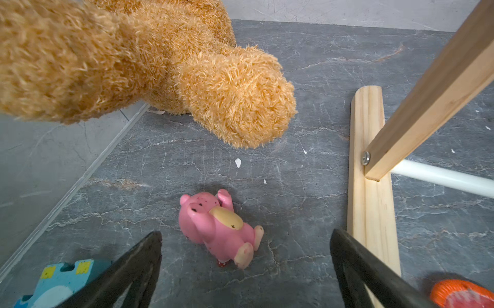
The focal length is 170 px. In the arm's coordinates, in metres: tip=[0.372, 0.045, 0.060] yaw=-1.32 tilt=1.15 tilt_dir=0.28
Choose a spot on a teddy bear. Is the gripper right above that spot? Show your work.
Teddy bear: pixel (133, 54)
Going straight down, the gripper lands at: (248, 251)
Error right in the image ≈ -0.073 m
Error up in the image ≈ 0.099 m
Image right, in the arm's axes = (cos(yaw), sin(yaw)) = (cos(-1.32), sin(-1.32)) = (0.248, -0.969)
Image up, in the arm's axes = (-sin(yaw), cos(yaw)) = (0.969, 0.248)
Move = error right · image right + error up · image up = -0.073 · (0.248, -0.969) + 0.099 · (0.969, 0.248) = (0.078, 0.095) m
Target = tip + move = (0.372, 0.045) + (0.078, 0.095) = (0.450, 0.140) m
Distance to move = √(0.078² + 0.095²) = 0.123 m
Lined up (within 0.02 m)? 0.123 ≥ 0.02, so no
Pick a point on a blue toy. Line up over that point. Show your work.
Blue toy: pixel (61, 278)
Going straight down, the gripper lands at: (248, 251)
Error right in the image ≈ -0.131 m
Error up in the image ≈ -0.011 m
Image right, in the arm's axes = (cos(yaw), sin(yaw)) = (cos(-1.32), sin(-1.32)) = (0.248, -0.969)
Image up, in the arm's axes = (-sin(yaw), cos(yaw)) = (0.969, 0.248)
Move = error right · image right + error up · image up = -0.131 · (0.248, -0.969) + (-0.011) · (0.969, 0.248) = (-0.043, 0.124) m
Target = tip + move = (0.372, 0.045) + (-0.043, 0.124) = (0.329, 0.169) m
Distance to move = √((-0.043)² + 0.124²) = 0.131 m
Lined up to begin with (within 0.02 m)? 0.131 ≥ 0.02, so no
